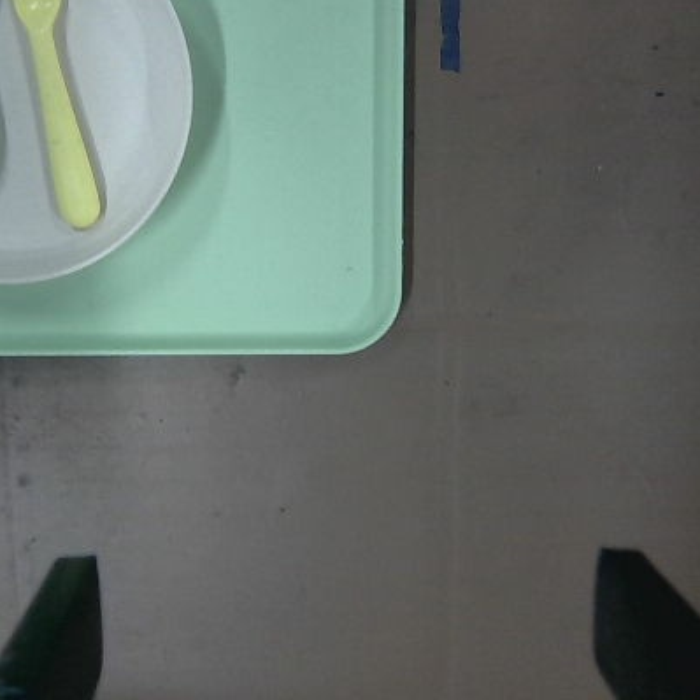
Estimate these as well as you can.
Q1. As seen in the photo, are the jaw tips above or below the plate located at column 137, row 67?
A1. The jaw tips appear below the plate located at column 137, row 67 in the photo.

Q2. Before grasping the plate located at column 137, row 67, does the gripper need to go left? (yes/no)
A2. yes

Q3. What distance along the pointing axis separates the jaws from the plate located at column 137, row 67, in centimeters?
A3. That'd be 28.3 centimeters.

